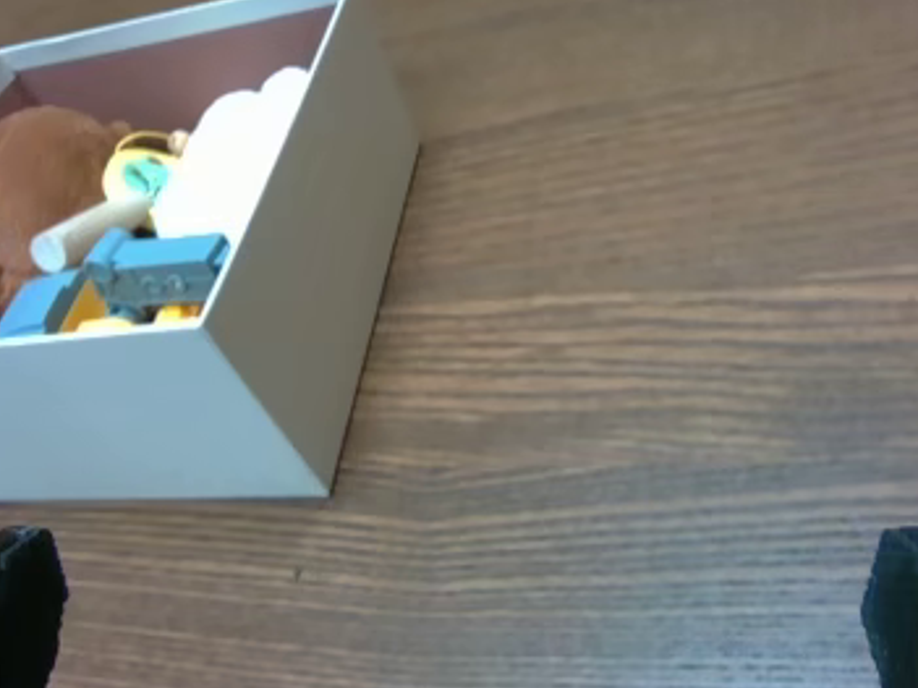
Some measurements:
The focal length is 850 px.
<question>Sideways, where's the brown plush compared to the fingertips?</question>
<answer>0.172 meters to the left</answer>
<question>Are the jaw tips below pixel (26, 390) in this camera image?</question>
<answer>yes</answer>
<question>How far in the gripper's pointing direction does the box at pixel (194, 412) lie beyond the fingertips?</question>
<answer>0.141 meters</answer>
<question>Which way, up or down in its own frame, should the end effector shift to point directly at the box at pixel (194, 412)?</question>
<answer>down</answer>
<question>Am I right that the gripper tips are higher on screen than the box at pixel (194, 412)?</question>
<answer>no</answer>
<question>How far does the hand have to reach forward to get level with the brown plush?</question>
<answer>0.249 meters</answer>
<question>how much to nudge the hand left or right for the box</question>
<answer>0.078 meters to the left</answer>
